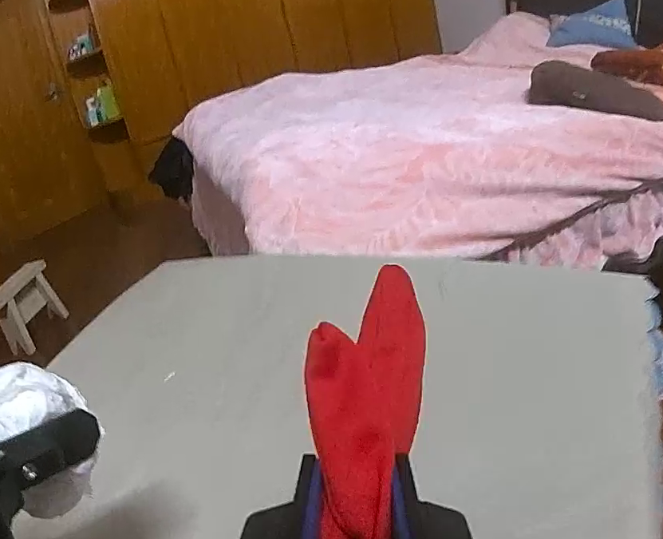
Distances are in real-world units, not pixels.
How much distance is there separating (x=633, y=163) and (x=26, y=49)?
142.60 inches

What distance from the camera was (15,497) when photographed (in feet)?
0.382

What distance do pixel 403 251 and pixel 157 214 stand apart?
7.925 feet

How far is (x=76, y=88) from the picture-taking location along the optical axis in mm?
2776

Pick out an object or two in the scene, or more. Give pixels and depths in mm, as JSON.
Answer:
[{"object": "red glove", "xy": [365, 419], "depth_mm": 110}, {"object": "small stool", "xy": [21, 303], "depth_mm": 1648}, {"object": "pink bed", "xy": [473, 164], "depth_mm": 728}]

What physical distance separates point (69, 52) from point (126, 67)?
0.479 metres

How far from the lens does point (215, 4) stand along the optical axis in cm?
270.9

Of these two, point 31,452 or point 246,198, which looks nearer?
point 31,452

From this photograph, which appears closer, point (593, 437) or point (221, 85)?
point (593, 437)

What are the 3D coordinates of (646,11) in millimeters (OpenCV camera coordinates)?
(1376, -1252, 1657)

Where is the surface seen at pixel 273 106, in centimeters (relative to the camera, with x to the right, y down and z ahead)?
(-17.8, -50.0, 143.0)

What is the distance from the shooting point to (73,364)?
0.467 m

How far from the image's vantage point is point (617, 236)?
0.816 metres

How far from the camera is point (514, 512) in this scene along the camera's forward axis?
225mm

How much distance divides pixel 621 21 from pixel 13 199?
3.892 meters

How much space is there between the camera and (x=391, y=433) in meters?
0.109

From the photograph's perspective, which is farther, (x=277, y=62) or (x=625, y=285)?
(x=277, y=62)

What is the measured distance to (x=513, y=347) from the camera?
34.3cm
